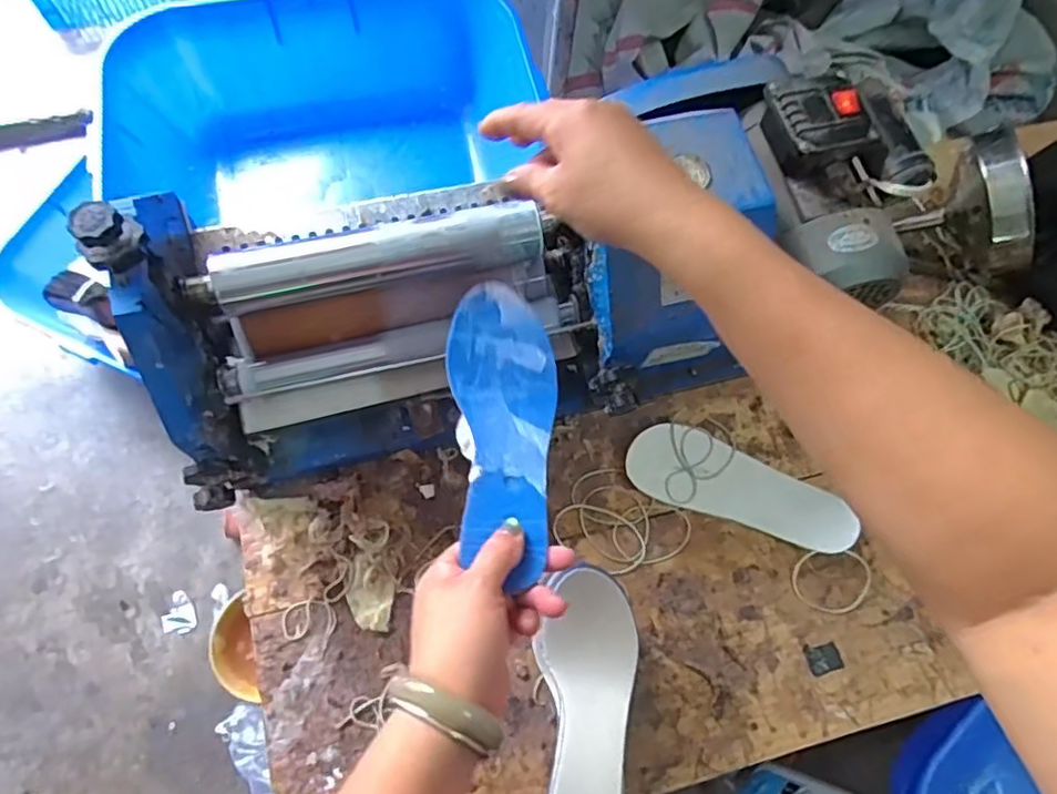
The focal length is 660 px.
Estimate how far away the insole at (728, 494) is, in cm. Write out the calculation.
Endpoints: (625, 454), (861, 531)
True size ≈ 25.1 cm
Size in pixels = √((861 - 625)² + (531 - 454)²) = 248 px
Depth = focal length × true size / size in pixels = 660 × 25.1 / 248 = 66.8 cm
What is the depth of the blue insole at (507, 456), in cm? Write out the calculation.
Endpoints: (505, 285), (505, 593)
True size ≈ 22.1 cm
Size in pixels = 593 - 285 = 308 px
Depth = focal length × true size / size in pixels = 660 × 22.1 / 308 = 47.4 cm
